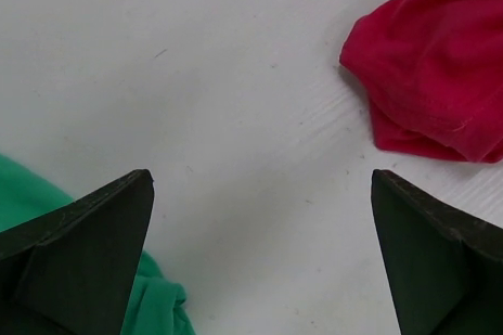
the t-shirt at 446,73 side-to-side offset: Right by 97 millimetres.
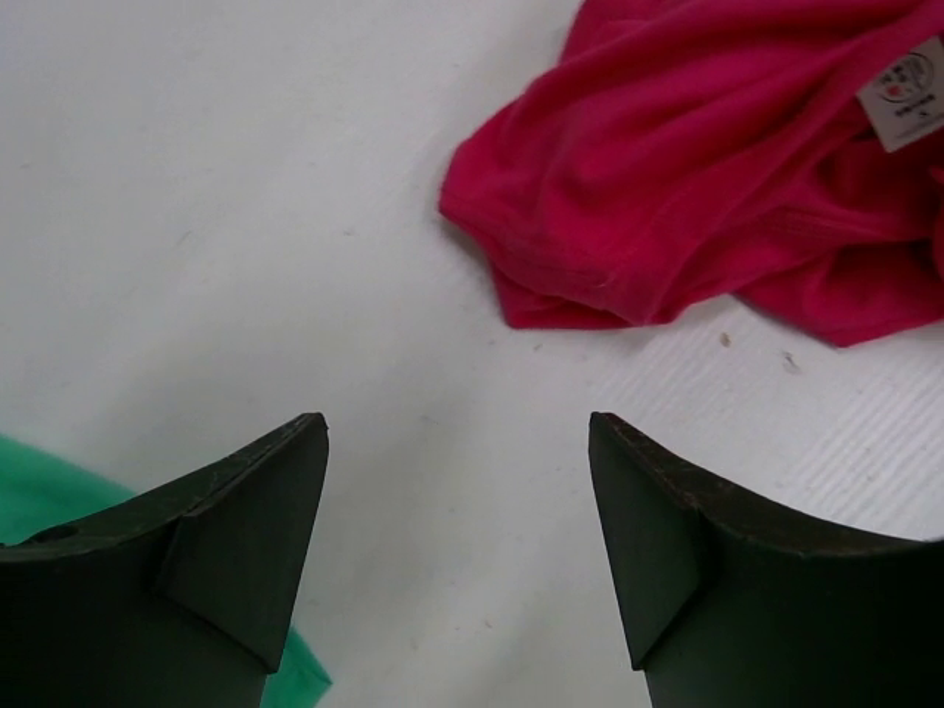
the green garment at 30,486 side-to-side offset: Left by 191 millimetres.
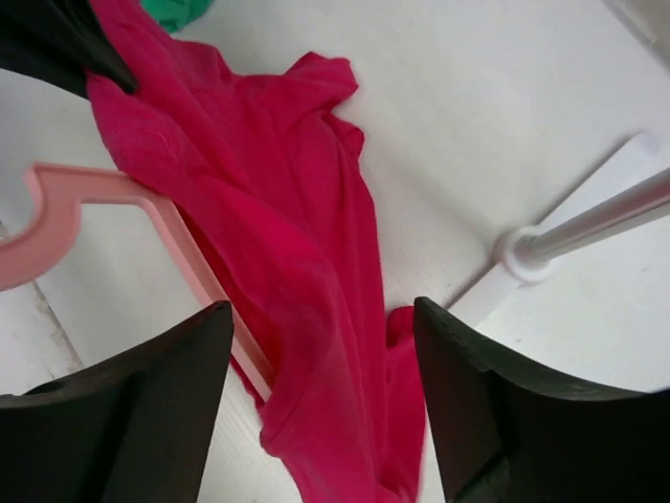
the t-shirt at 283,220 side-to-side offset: Left by 29 millimetres.
